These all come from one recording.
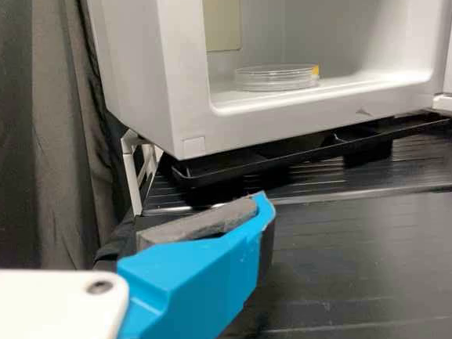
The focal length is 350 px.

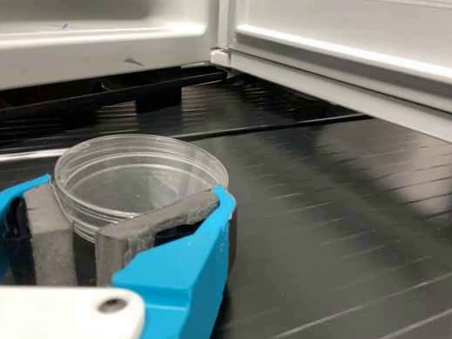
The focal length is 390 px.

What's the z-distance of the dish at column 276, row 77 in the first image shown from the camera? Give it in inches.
13.7 in
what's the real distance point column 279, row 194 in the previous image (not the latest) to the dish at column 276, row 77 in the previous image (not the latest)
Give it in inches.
4.9 in
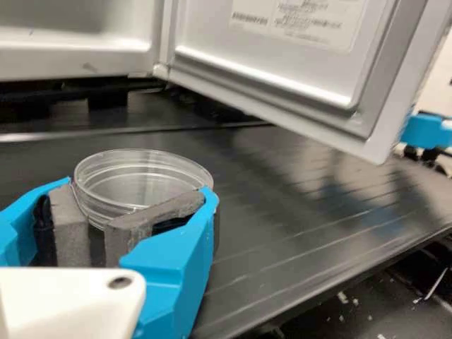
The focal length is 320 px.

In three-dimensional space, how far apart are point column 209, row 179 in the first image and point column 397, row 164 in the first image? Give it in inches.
7.4 in
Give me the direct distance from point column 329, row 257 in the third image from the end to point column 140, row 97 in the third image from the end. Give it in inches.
8.1 in
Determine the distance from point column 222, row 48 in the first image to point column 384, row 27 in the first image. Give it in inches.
8.9 in
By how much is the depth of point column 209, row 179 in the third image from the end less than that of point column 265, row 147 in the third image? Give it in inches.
3.4 in
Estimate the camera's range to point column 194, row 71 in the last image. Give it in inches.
16.3 in
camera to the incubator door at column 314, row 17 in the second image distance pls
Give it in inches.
12.9 in
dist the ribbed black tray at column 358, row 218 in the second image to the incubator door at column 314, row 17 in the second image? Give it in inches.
7.2 in
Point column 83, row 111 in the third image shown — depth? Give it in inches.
14.9 in
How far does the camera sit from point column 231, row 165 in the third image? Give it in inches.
12.4 in
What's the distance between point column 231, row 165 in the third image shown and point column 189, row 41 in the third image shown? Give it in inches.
7.8 in
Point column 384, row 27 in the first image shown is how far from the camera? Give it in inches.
16.5 in
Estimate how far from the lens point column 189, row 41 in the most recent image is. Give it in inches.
16.3 in
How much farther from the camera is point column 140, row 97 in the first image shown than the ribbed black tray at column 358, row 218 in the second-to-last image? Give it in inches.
2.9 in
